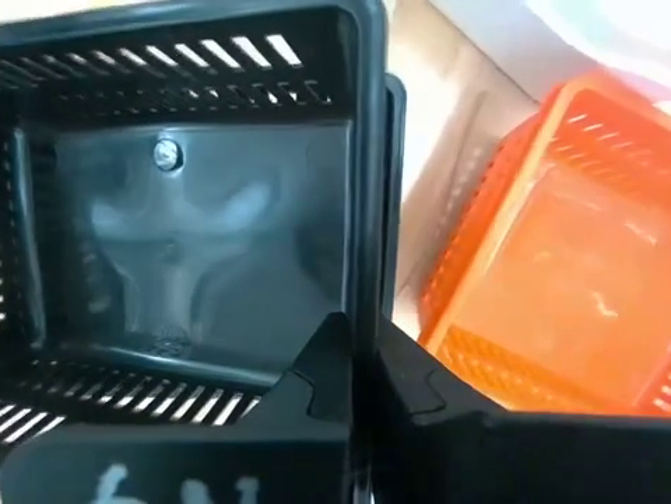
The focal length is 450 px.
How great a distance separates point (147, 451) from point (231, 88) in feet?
0.37

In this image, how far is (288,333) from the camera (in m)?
0.16

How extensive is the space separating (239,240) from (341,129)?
5.1 cm

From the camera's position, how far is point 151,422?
0.14m

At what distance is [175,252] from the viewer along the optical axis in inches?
6.40

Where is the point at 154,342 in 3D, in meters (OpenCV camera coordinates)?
(-0.070, 0.035, 0.169)

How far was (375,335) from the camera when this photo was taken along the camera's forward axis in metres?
0.08

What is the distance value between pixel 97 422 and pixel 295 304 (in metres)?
0.07

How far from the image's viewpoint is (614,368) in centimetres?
23.5

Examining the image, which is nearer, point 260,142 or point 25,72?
point 25,72

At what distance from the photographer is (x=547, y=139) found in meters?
0.15

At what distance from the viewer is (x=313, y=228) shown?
5.90 inches

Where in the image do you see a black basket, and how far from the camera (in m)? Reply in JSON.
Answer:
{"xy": [126, 223], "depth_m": 0.164}

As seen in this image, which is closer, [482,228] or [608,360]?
[482,228]

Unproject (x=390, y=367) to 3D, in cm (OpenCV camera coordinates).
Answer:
(0.9, 1.9, 7.6)

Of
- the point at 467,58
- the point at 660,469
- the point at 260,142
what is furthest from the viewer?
the point at 467,58

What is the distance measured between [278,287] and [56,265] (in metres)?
0.09

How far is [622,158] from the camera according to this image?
0.621ft
